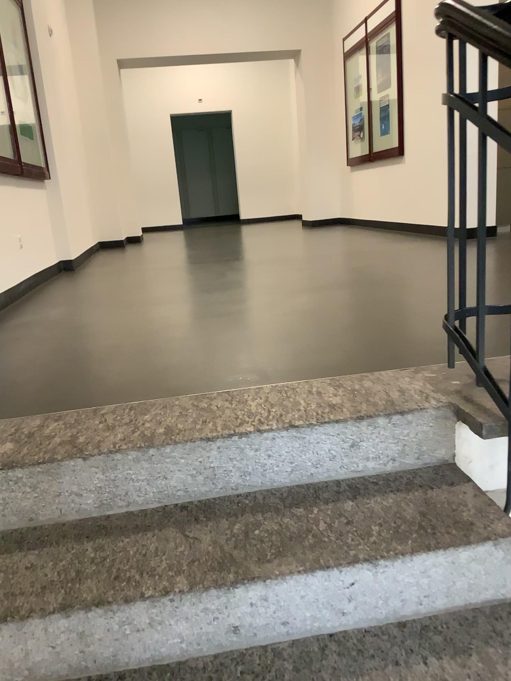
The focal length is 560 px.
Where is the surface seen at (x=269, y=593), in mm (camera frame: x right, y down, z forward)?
(28, 511, 1105)

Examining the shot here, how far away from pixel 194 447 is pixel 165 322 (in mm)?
1331

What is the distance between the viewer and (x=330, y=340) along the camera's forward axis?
6.77 feet

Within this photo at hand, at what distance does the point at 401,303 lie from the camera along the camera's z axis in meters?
2.59

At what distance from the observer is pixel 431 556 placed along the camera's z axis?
113 centimetres

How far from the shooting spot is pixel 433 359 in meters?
1.76

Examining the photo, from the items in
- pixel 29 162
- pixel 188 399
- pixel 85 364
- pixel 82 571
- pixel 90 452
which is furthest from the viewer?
pixel 29 162

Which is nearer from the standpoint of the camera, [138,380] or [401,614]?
[401,614]

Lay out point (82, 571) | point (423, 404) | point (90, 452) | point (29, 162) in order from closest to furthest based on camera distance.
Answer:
point (82, 571) < point (90, 452) < point (423, 404) < point (29, 162)

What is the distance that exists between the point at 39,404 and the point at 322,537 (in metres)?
0.92

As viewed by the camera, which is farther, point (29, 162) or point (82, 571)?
point (29, 162)

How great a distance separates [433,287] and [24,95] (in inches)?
121

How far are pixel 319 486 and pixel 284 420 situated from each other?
181 millimetres

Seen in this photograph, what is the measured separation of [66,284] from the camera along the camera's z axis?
4.17 metres

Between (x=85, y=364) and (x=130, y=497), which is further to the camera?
(x=85, y=364)

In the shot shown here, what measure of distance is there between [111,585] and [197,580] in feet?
0.54

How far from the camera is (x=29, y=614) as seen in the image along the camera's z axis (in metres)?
1.05

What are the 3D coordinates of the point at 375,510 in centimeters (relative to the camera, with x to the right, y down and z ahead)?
(27, 40, 126)

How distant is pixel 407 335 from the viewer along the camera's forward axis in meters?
2.05

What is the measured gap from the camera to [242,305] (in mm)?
2848

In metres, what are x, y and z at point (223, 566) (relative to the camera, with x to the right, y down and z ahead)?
(-0.06, 0.46, 1.11)

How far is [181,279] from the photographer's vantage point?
388 centimetres

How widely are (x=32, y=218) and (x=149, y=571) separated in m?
3.51
